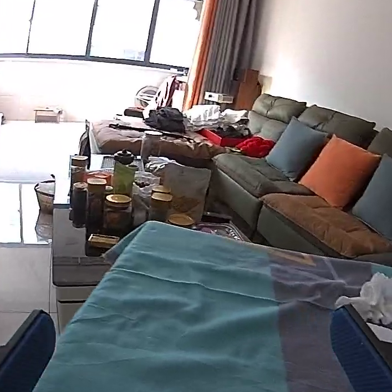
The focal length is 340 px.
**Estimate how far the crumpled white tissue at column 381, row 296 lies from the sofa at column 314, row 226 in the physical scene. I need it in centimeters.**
Roughly 123.3 centimeters

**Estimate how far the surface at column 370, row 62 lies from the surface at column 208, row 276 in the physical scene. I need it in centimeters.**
Roughly 255.5 centimeters

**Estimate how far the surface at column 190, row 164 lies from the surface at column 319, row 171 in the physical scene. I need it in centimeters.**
Roughly 101.0 centimeters

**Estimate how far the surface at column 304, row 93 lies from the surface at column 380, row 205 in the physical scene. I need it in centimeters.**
Roughly 172.0 centimeters

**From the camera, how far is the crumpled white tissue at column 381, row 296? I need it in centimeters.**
Roughly 36.9 centimeters

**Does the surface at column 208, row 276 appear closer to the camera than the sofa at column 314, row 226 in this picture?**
Yes

